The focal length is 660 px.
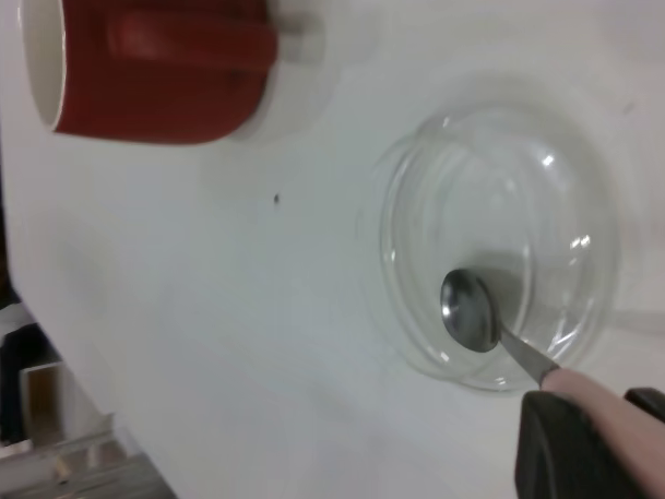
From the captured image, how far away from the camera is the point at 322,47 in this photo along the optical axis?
0.27 metres

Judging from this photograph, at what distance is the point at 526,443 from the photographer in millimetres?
119

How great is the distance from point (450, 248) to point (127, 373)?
1.276ft

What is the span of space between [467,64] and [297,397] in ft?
0.61

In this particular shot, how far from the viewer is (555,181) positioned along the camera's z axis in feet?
0.63

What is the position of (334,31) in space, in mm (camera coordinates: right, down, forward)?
(1, -86, 263)

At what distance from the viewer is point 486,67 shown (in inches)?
8.07

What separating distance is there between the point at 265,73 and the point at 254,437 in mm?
196

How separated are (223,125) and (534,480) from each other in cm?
23.4

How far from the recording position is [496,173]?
20.8 centimetres

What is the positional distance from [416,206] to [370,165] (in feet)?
0.10

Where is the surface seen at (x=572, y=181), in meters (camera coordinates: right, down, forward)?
(0.067, -0.019, 0.187)

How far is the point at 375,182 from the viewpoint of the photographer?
0.839 ft

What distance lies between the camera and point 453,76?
0.22 metres

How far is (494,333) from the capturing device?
0.678ft

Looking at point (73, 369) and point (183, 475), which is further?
point (73, 369)

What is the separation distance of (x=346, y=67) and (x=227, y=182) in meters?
0.12

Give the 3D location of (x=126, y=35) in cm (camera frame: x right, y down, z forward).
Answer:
(-7.4, -7.7, 24.0)

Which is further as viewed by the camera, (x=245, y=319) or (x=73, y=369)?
(x=73, y=369)

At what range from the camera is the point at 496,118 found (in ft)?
0.67

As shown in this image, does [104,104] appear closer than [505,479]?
No

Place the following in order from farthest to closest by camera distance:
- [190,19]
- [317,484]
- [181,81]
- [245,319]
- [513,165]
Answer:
[245,319]
[317,484]
[181,81]
[190,19]
[513,165]

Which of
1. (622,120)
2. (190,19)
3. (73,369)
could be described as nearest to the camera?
(622,120)
